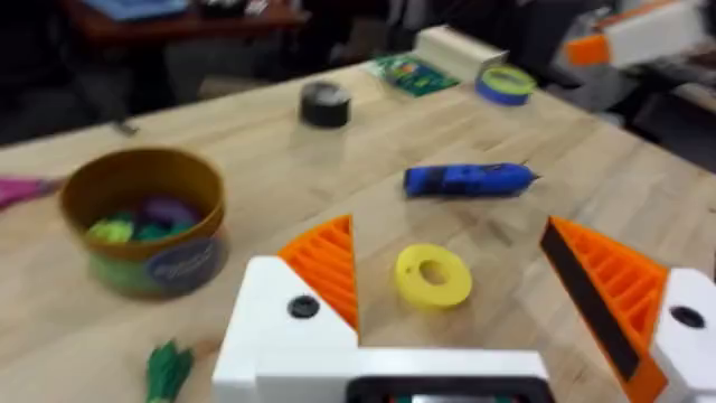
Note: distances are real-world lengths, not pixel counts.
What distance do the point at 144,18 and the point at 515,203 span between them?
3.718 ft

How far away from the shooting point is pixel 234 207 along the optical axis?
20.31 inches

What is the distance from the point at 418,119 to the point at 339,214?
324 mm

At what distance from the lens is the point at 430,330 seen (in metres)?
0.430

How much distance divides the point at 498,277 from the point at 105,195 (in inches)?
17.75

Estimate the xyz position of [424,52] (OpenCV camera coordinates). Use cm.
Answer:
(17.3, -38.2, 101.4)

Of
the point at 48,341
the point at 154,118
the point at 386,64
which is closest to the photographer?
the point at 48,341

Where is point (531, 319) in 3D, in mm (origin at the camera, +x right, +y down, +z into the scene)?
(202, 130, 464)

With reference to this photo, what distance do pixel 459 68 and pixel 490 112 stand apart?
0.176 meters

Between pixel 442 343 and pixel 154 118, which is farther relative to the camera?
pixel 154 118

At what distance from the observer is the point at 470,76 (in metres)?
0.943

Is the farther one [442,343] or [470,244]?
[470,244]

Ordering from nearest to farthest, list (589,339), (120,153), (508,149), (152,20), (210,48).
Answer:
(120,153) < (589,339) < (508,149) < (152,20) < (210,48)

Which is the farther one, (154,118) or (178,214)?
(154,118)

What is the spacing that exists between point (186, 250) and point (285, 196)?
20.0cm

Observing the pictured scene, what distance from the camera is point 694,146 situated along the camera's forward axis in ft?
5.302

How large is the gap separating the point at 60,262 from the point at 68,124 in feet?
5.679

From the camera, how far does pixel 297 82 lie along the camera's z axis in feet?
2.629

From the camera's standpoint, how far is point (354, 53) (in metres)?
2.522

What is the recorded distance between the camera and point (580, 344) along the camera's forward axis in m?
0.451

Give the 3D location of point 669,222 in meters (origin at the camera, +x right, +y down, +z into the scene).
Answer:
(0.505, 0.027, 0.653)

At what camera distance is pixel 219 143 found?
0.609 meters

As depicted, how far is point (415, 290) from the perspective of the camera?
44.7 centimetres
